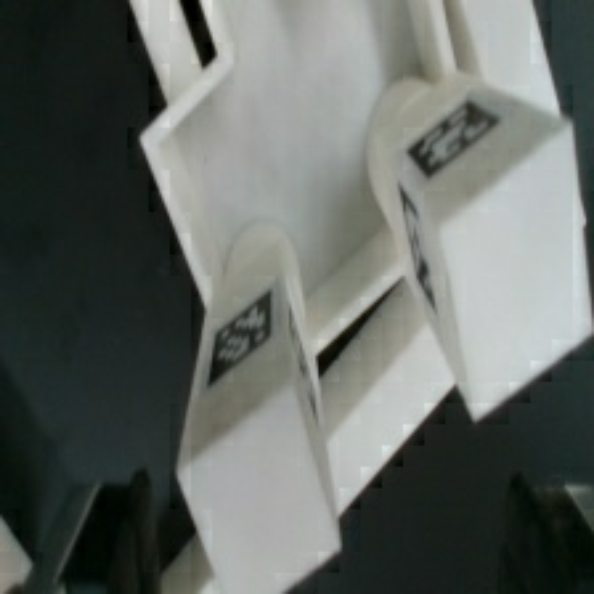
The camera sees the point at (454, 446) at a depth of 8 in.
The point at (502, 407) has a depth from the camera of 8 in.
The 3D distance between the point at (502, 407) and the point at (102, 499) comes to 7 in.
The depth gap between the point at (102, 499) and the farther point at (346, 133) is 4 in.
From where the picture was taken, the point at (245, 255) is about 6 in away.
